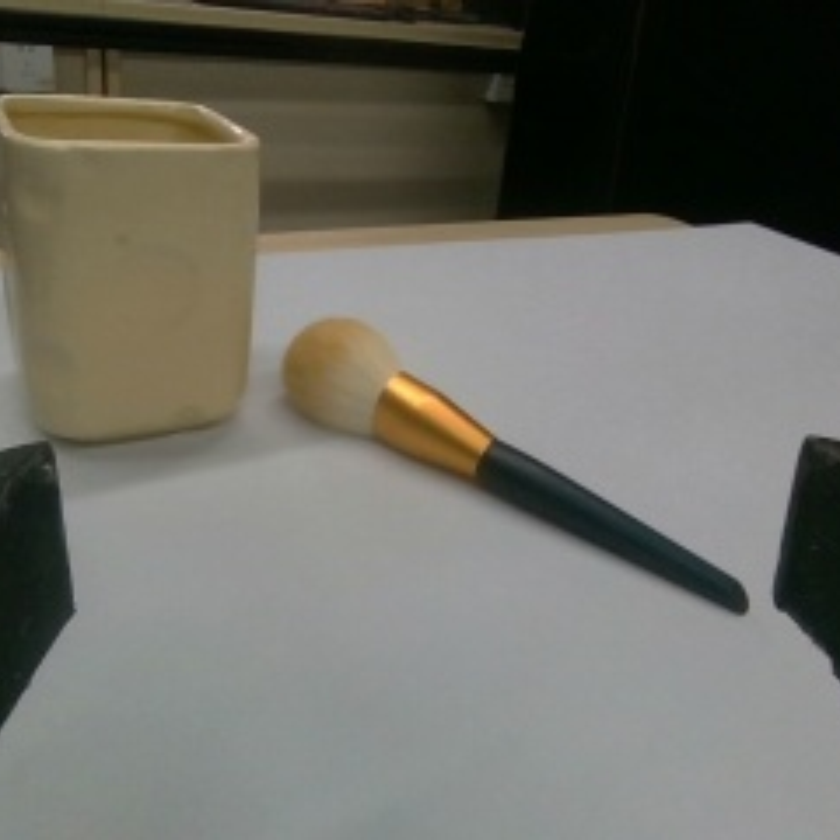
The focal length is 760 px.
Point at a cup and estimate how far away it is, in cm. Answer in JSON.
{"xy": [120, 173], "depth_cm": 23.0}
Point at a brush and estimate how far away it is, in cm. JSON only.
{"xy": [348, 386], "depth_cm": 29.6}
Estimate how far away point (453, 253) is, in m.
0.530
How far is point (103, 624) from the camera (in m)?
0.210
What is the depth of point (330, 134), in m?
1.710
